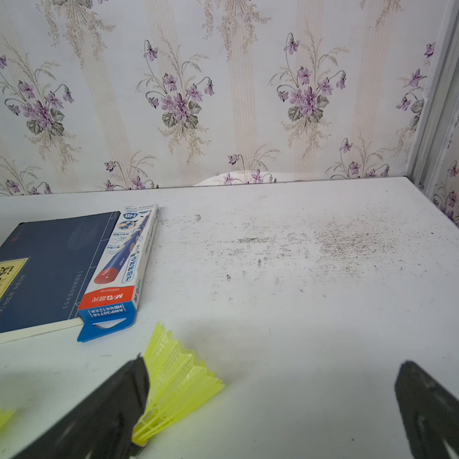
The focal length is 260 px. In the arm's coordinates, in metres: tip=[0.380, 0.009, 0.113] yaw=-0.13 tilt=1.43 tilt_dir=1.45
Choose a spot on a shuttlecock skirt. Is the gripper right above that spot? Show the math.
Shuttlecock skirt: pixel (181, 381)
Going straight down, the gripper lands: below the picture
Error right in the picture ≈ -0.062 m
Error up in the picture ≈ 0.042 m
Picture right, in the arm's axes = (cos(yaw), sin(yaw)) = (cos(-0.13), sin(-0.13)) = (0.992, -0.130)
Picture up, in the arm's axes = (-sin(yaw), cos(yaw)) = (0.130, 0.992)
Move = error right * picture right + error up * picture up = -0.062 * (0.992, -0.130) + 0.042 * (0.130, 0.992) = (-0.056, 0.050) m
Goal = tip + move = (0.380, 0.009) + (-0.056, 0.050) = (0.324, 0.059) m
Distance to move = sqrt((-0.056)^2 + 0.050^2) = 0.075 m
Lined up (within 0.02 m)? 0.075 >= 0.02, so no
